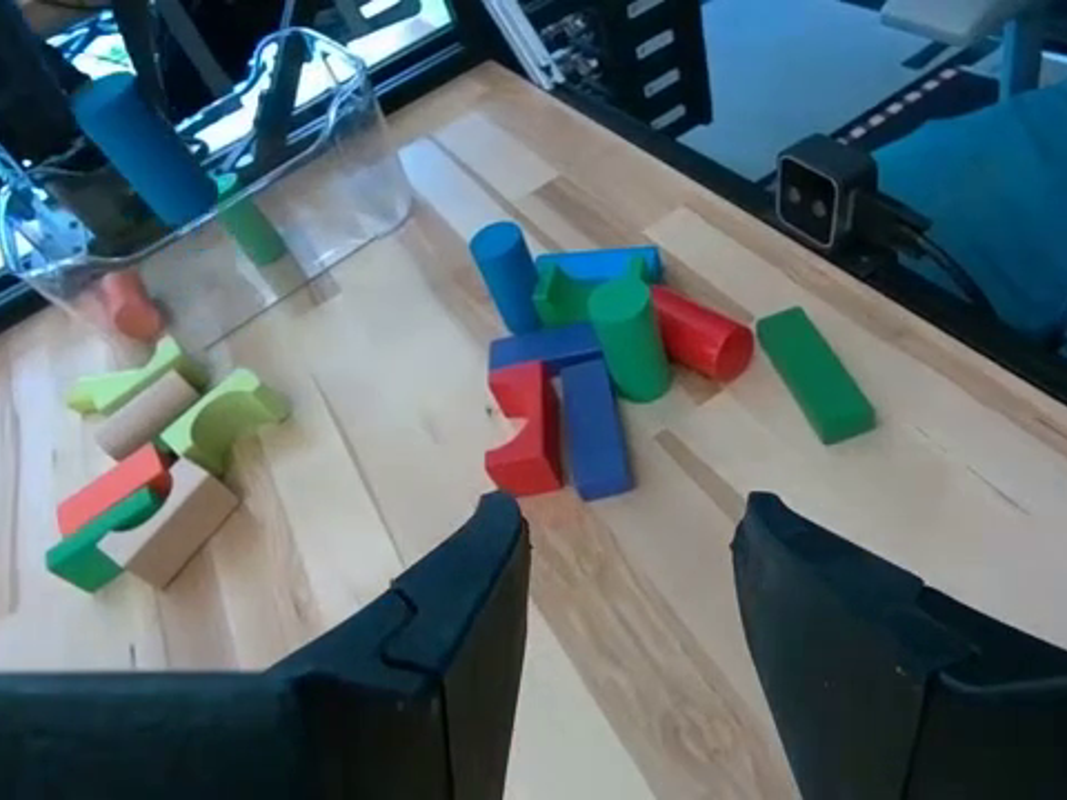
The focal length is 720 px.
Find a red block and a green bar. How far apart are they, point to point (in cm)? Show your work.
Red block: at (523, 463), depth ≈ 32.9 cm
Green bar: at (839, 412), depth ≈ 31.4 cm
Offset in the image plane ≈ 14.0 cm
Depth offset = 32.9 − 31.4 = 1.5 cm
Straight-line distance = √(offset in the image plane² + depth offset²) = √(14.0² + 1.5²) = 14.1 cm
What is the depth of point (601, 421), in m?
0.347
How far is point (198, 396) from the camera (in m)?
0.446
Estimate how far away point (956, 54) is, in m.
1.855
